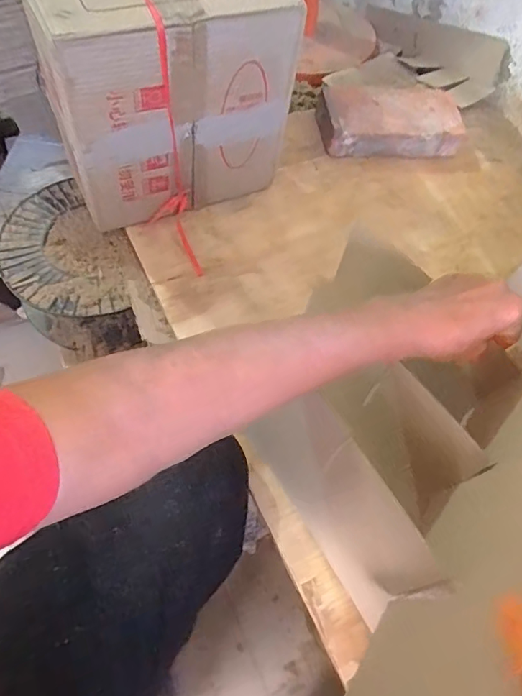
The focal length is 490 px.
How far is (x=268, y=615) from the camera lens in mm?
781

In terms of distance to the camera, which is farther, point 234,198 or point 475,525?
point 234,198

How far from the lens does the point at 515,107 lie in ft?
2.781

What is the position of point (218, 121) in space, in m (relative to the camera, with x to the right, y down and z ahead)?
(-0.052, -0.281, 0.587)

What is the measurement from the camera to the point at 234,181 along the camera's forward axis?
0.690 m

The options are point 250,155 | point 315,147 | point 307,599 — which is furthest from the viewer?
point 315,147

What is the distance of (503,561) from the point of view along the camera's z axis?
290 millimetres

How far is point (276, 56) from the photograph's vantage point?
54.6 cm

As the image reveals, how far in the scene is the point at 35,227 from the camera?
2.250ft

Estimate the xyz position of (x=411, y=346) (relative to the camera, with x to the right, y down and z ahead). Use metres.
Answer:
(0.110, -0.002, 0.353)

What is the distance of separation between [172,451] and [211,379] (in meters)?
0.051

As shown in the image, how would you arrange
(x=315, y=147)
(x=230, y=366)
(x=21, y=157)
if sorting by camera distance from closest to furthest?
(x=230, y=366) < (x=315, y=147) < (x=21, y=157)

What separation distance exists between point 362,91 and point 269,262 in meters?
0.348

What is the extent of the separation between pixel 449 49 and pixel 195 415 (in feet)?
3.142

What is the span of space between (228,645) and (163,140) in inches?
28.47

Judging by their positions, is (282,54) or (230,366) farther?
(282,54)

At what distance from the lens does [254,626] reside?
772 millimetres

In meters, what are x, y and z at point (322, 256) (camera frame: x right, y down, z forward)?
(0.090, -0.135, 0.703)

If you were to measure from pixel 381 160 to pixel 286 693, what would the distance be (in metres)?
0.833

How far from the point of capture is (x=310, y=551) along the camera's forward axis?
1.686 feet

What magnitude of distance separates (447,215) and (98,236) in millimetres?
540

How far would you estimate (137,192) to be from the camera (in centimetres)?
63.2

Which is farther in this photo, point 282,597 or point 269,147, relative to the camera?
point 282,597
